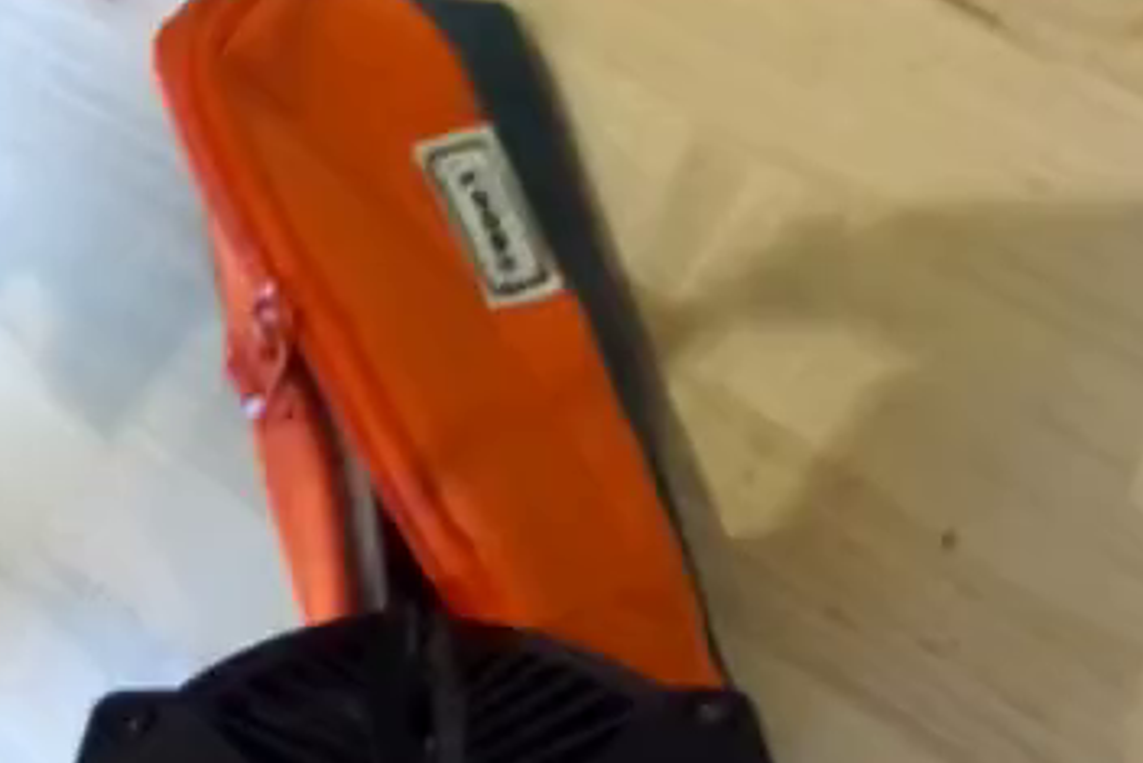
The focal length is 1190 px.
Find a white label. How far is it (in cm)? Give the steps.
Pixel: (465, 160)
Endpoints: (449, 133), (534, 301)
Apparent size = √((534 − 449)² + (301 − 133)²) = 188 px
True size ≈ 3.7 cm
Depth = focal length × true size ÷ apparent size = 1190 × 3.7 ÷ 188 = 23.4 cm
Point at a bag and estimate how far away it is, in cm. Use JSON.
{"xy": [430, 319], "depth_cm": 22.0}
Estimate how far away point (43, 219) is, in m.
0.32
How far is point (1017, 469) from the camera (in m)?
0.26
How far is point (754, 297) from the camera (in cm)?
26.9
